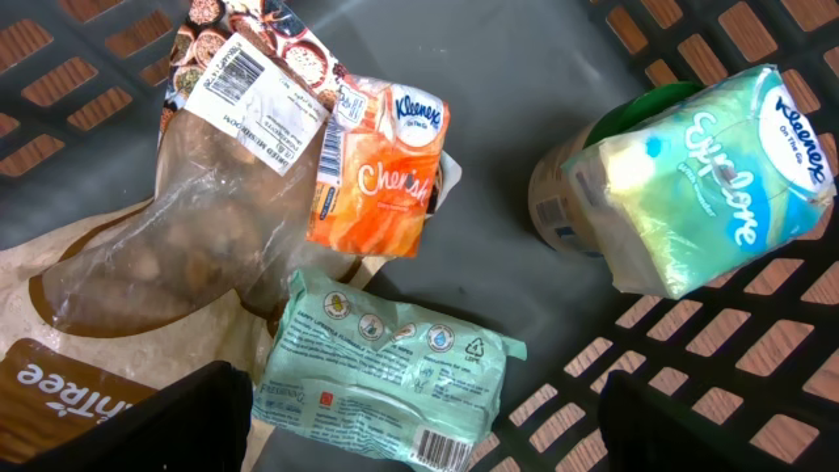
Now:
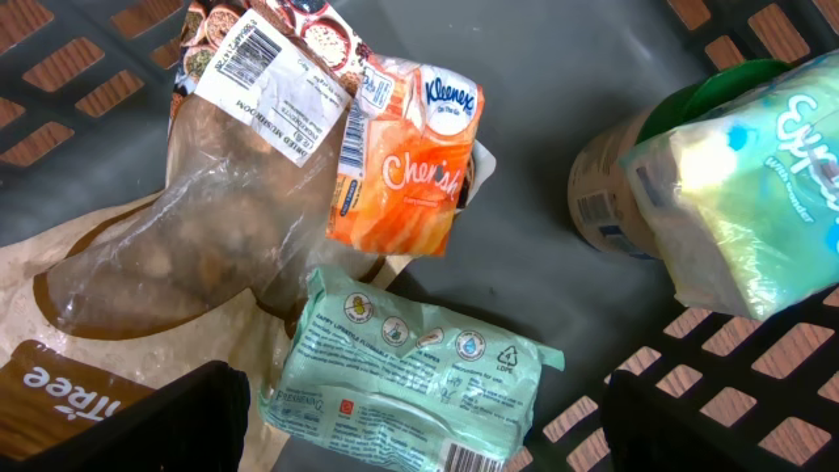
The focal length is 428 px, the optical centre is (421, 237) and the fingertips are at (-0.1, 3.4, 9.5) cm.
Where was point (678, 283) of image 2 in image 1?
[614, 273]
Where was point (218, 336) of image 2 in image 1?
[204, 334]
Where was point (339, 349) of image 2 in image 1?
[319, 343]
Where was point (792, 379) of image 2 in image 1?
[716, 356]
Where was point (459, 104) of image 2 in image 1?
[427, 118]
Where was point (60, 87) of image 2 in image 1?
[55, 102]
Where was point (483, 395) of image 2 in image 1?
[452, 384]
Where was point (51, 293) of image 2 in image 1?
[47, 293]
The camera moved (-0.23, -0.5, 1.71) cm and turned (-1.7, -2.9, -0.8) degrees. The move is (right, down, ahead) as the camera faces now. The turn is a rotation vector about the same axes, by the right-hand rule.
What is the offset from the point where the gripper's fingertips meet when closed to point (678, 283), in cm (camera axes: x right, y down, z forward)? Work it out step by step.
Match in image 1: (614, 273)
Lens distortion: small
Without the rotation = (614, 273) rotated by (1.7, 2.9, 0.8) degrees = (640, 264)
Parallax in x = 640 - 678 = -38 px
Pixels from centre = 640 - 421 = 219 px
Depth = (focal length * move right - pixels from centre * move ahead) / parallax = (428 * (-0.23) - 219 * 1.71) / (-38) = (-98.44 - 374.49) / (-38) = -472.93 / (-38) = 12.4 cm
Right of the camera = (x - centre x) * depth / focal length = (678 - 421) * 12.4 / 428 = 7.4 cm
Down from the camera = (y - centre y) * depth / focal length = (283 - 237) * 12.4 / 428 = 1.3 cm
From the fingertips = (right, down, depth) - fingertips = (7.4, 1.3, 12.4) - (-0.1, 3.4, 9.5) = (7.5, -2.1, 2.9) cm
Would closing now pinch that exact spot? no
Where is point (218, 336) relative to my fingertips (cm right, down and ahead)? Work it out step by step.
Match in image 1: (204, 334)
Lens distortion: small
Without the rotation = (204, 334) rotated by (1.7, 2.9, 0.8) degrees = (231, 316)
Parallax in y = 316 - 336 = -20 px
Pixels from centre = 316 - 237 = 79 px
Depth = (focal length * move down - pixels from centre * move ahead) / parallax = (428 * (-0.5) - 79 * 1.71) / (-20) = (-214 - 135.09) / (-20) = -349.09 / (-20) = 17.5 cm
Right of the camera = (x - centre x) * depth / focal length = (218 - 421) * 17.5 / 428 = -8.3 cm
Down from the camera = (y - centre y) * depth / focal length = (336 - 237) * 17.5 / 428 = 4.0 cm
From the fingertips = (right, down, depth) - fingertips = (-8.3, 4.0, 17.5) - (-0.1, 3.4, 9.5) = (-8.2, 0.6, 8.0) cm
Would closing now pinch that exact spot? no
